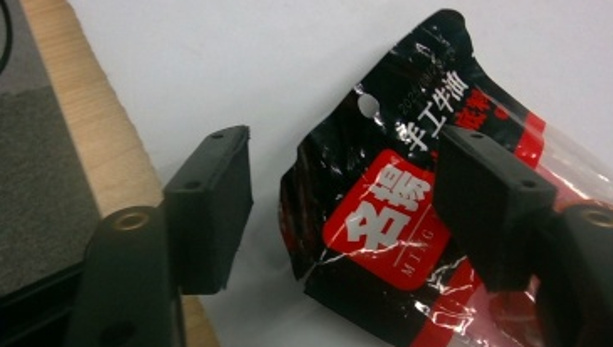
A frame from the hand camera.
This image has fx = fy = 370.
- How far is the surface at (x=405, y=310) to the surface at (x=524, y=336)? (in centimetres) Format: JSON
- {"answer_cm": 3.3}
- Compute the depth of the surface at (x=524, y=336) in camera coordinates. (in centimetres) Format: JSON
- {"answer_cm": 9.5}
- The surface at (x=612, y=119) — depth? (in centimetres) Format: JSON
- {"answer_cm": 15.8}
